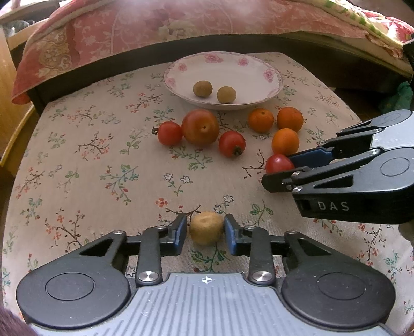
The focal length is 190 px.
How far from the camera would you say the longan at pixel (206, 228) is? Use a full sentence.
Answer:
The longan at pixel (206, 228) sits 14.2 cm from the camera.
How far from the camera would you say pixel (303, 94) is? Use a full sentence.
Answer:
Pixel (303, 94) sits 29.0 cm from the camera.
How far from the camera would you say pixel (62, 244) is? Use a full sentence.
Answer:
Pixel (62, 244) sits 14.8 cm from the camera.
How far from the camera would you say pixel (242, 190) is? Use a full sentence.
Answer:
Pixel (242, 190) sits 19.1 cm from the camera.
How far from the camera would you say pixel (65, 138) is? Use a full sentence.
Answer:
Pixel (65, 138) sits 23.6 cm from the camera.
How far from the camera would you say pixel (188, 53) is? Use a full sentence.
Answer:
Pixel (188, 53) sits 34.7 cm from the camera.
